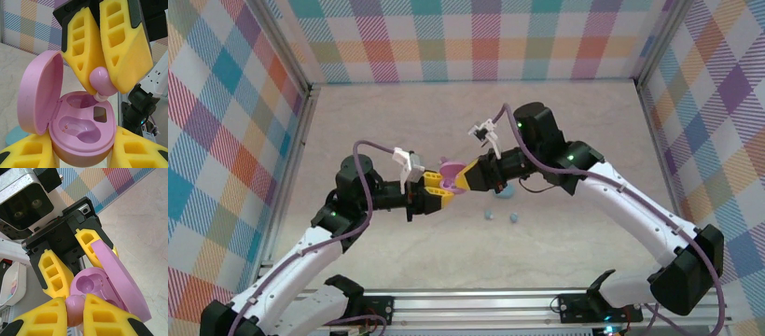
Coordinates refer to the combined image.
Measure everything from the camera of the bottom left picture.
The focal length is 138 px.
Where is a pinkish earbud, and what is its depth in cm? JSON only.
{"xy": [74, 309], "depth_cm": 8.1}
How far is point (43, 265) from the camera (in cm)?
13.3
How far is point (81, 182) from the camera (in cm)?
59.5
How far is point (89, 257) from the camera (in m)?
0.128
